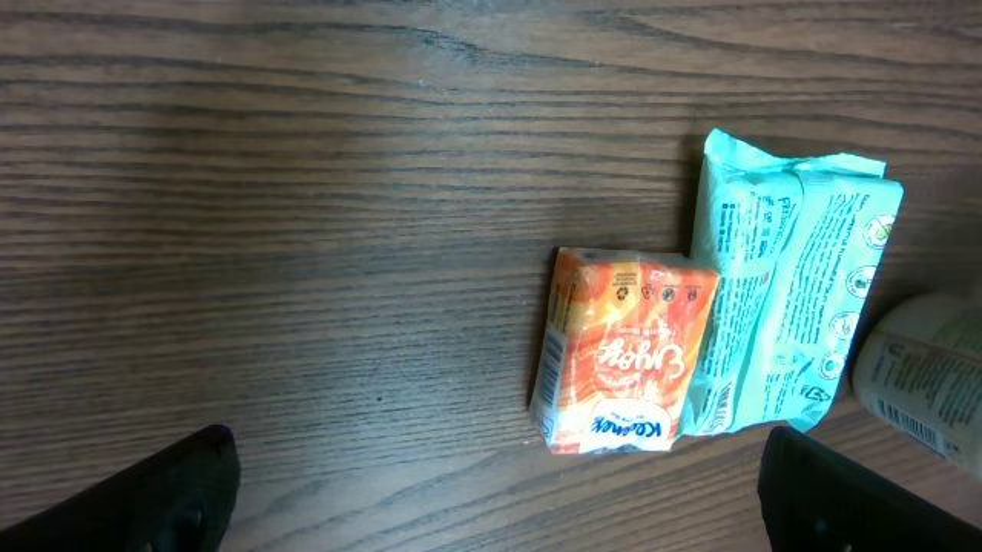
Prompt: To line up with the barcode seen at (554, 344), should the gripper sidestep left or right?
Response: right

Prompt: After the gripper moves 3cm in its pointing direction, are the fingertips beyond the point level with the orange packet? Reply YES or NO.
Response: NO

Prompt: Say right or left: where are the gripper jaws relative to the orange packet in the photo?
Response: left

